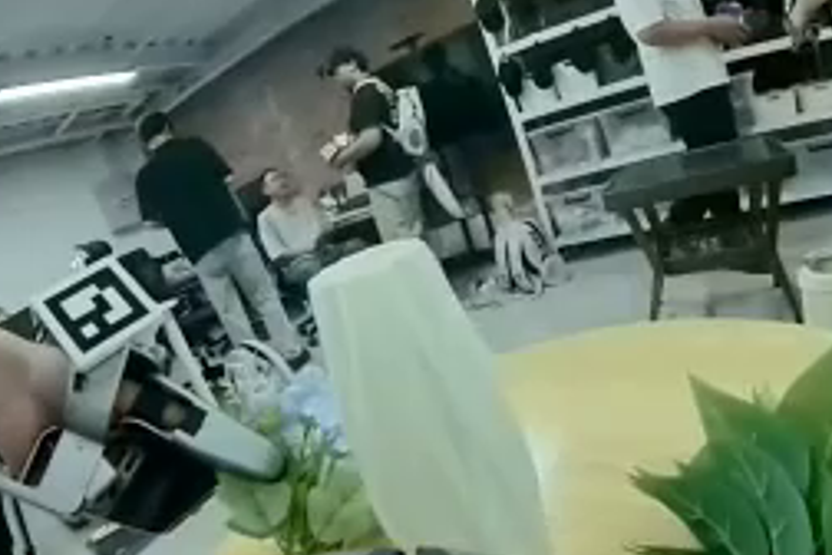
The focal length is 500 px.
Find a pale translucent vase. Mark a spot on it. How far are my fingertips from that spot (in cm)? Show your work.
Where the fingertips would meet: at (389, 549), depth ≈ 10.7 cm
Pale translucent vase: at (437, 441), depth ≈ 17.6 cm
Forward = object depth - fingertip depth = 17.6 - 10.7 = 6.9 cm
Right of the fingertips ≈ 1.3 cm
Down from the fingertips ≈ -0.7 cm
Distance = √(forward² + right² + down²) = √(6.9² + 1.3² + (-0.7)²) = 7.1 cm
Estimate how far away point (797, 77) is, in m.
2.232
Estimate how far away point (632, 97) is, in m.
2.663
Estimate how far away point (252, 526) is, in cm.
31.6
